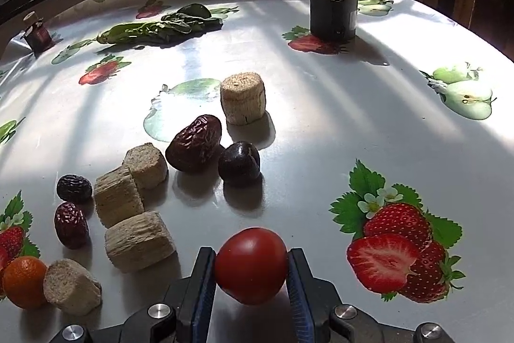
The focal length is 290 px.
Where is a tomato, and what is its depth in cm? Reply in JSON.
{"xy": [251, 266], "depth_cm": 10.7}
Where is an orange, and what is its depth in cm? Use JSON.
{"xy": [25, 272], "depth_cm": 11.8}
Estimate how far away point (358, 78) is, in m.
0.244
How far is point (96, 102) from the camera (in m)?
0.265
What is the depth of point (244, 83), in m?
0.198
